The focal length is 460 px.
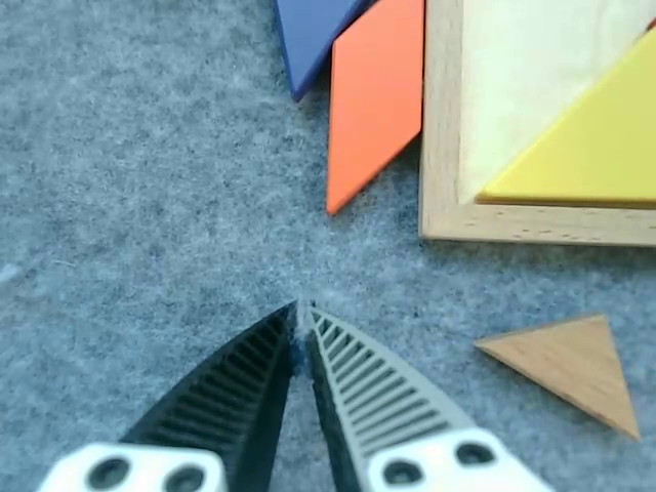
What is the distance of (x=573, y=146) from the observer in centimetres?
11.9

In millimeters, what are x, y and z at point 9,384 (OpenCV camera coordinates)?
(-92, 40, 133)

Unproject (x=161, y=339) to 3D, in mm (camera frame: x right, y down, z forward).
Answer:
(-48, 26, 132)

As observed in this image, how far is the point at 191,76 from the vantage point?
137 millimetres

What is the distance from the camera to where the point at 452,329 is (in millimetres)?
128

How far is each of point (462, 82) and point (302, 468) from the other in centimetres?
11.5

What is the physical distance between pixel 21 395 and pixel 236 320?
0.216 ft

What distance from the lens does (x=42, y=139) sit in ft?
0.452

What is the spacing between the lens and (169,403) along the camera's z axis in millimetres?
86

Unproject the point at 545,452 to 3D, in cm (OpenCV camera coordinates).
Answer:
(5.8, 5.5, 12.5)

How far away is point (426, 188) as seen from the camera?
0.122m

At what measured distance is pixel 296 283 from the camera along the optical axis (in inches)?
5.16

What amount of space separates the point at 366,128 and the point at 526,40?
0.052 meters

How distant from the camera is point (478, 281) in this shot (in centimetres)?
12.9

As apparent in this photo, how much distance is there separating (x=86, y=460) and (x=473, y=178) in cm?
10.8

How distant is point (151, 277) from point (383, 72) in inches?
3.41

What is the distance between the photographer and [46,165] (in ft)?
0.450

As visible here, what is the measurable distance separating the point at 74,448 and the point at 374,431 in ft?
0.329

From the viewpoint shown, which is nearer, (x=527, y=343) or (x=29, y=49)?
(x=527, y=343)
